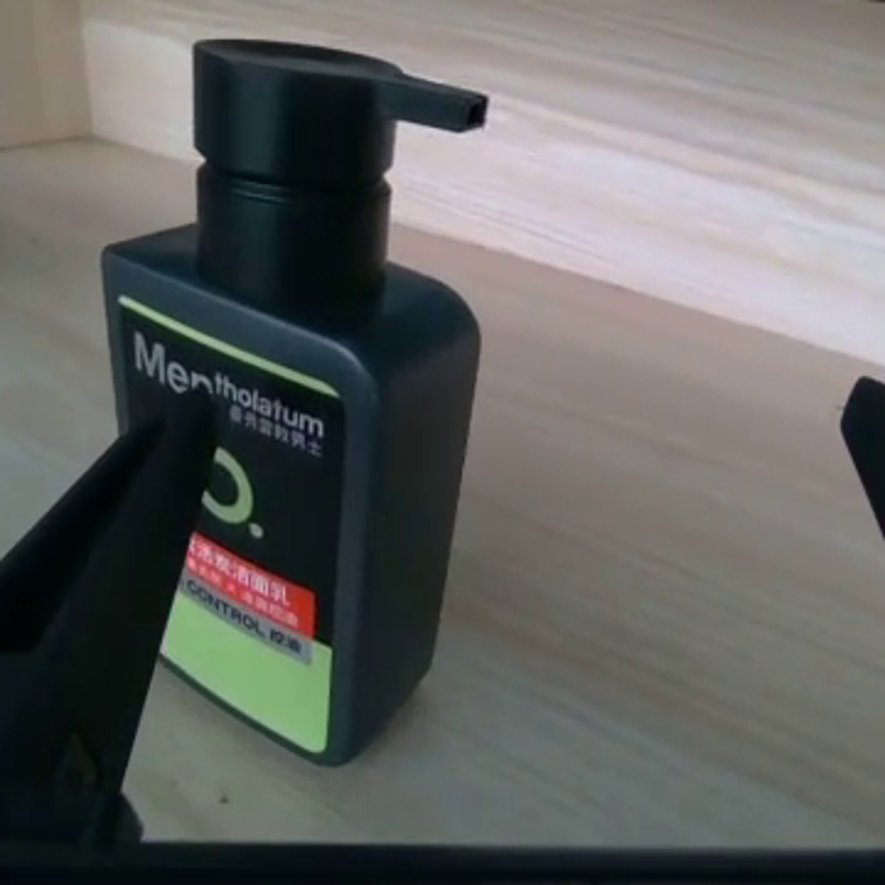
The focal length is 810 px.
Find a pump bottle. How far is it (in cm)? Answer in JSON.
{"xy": [298, 468], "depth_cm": 13.8}
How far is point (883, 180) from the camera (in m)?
0.376
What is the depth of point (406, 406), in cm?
13.4
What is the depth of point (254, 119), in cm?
11.5
